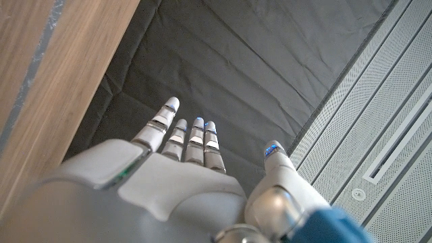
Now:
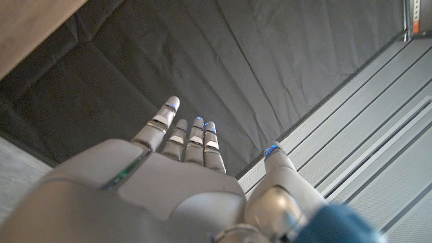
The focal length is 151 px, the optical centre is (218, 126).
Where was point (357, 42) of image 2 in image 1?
out of view
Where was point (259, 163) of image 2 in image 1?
[298, 147]
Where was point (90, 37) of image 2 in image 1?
[120, 88]
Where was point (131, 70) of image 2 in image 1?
[158, 103]
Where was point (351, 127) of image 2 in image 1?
[392, 77]
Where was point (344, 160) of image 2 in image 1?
[394, 116]
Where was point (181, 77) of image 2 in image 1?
[201, 93]
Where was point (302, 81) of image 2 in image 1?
[320, 52]
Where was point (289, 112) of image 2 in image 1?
[315, 88]
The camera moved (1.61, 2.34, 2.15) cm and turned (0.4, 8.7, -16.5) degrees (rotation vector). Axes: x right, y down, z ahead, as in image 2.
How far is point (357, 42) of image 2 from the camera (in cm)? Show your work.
Match in image 1: out of view, so can't triangulate
Depth by eye ~ 70.5 cm
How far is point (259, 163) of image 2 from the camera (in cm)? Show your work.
Match in image 1: (298, 147)
Lens distortion: small
Without the rotation = (298, 147) rotated by (-0.4, -8.7, 16.5) degrees = (262, 164)
Shift in x = 262 - 259 = 3 px, too small to triangulate
Depth by eye ~ 76.4 cm
